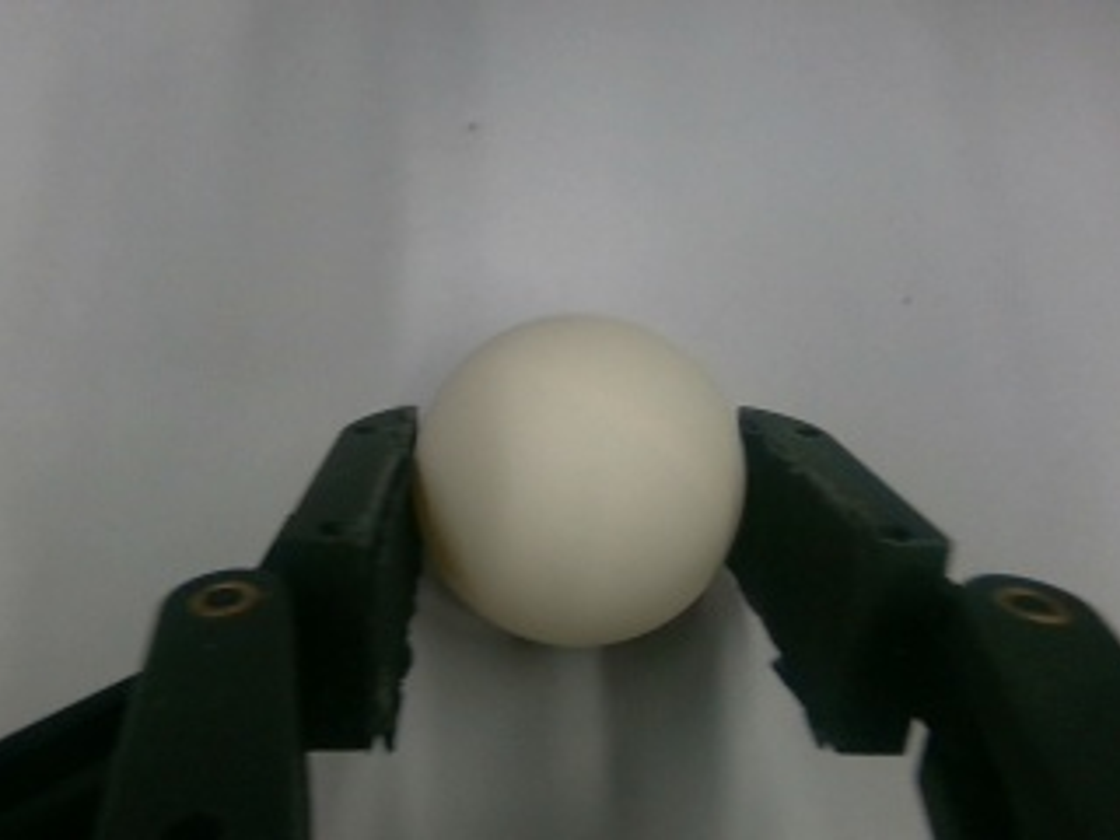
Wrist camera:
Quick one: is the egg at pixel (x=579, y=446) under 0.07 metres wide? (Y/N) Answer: Y
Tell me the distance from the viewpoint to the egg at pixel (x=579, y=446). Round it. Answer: approximately 8 centimetres
